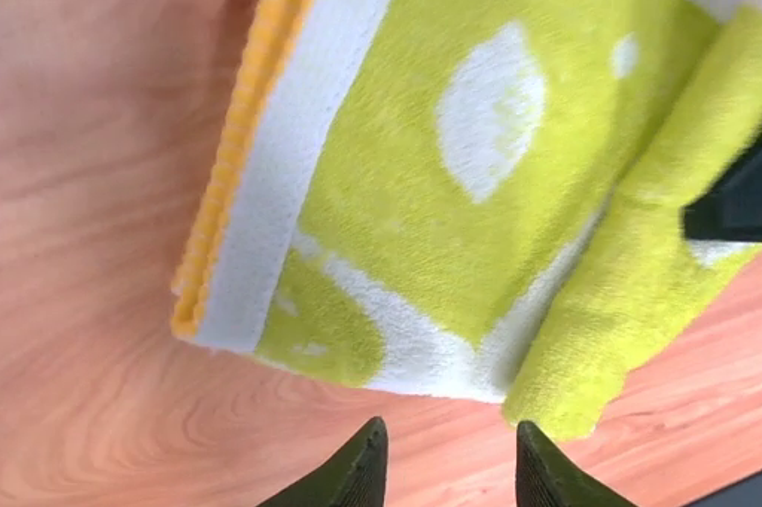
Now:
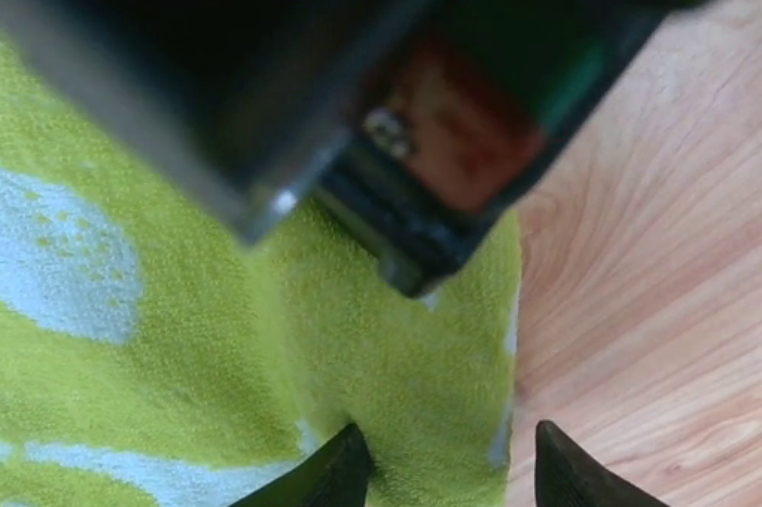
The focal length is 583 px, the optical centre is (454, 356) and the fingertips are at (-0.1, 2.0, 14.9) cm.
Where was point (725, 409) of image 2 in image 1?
[703, 393]
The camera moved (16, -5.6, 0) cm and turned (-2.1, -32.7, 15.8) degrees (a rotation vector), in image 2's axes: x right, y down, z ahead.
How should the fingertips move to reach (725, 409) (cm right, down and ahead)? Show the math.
In image 1: (703, 393)
Lens distortion: small
With the camera's turn undone = (703, 393) rotated by (2.1, 32.7, -15.8) degrees = (1305, 208)
Shift in x = 1305 − 725 = 580 px
Pixels from centre = 1305 − 454 = 851 px
Depth = (focal length × move right − pixels from centre × move ahead) / shift = (583 × 16 − 851 × 0) / 580 = (9328 − 0) / 580 = 9328 / 580 = 16.1 cm
Right of the camera = (x − centre x) × depth / focal length = (725 − 454) × 16.1 / 583 = 7.5 cm
Down from the camera = (y − centre y) × depth / focal length = (409 − 356) × 16.1 / 583 = 1.5 cm
From the fingertips = (right, down, depth) − fingertips = (7.5, 1.5, 16.1) − (-0.1, 2.0, 14.9) = (7.6, -0.5, 1.2) cm
Between the fingers? no
